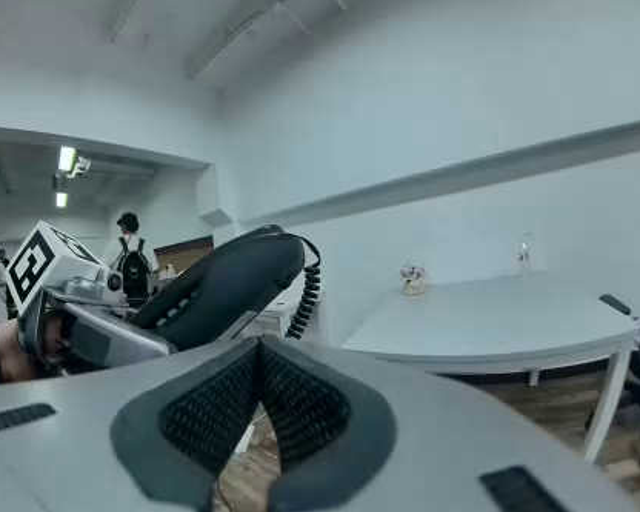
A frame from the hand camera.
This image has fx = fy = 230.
| the surface at column 459, row 229 distance to camera | 1.45 m |
| the surface at column 397, row 291 range from camera | 1.56 m |
| depth of the surface at column 137, row 192 | 3.51 m |
| the surface at column 154, row 225 distance from viewpoint | 3.21 m |
| the surface at column 165, row 343/the surface at column 123, row 205 closer to camera | The surface at column 165, row 343 |
| distance from camera to the surface at column 468, row 332 | 0.79 m |
| est. distance the surface at column 154, row 225 to the surface at column 459, row 229 | 4.05 m |
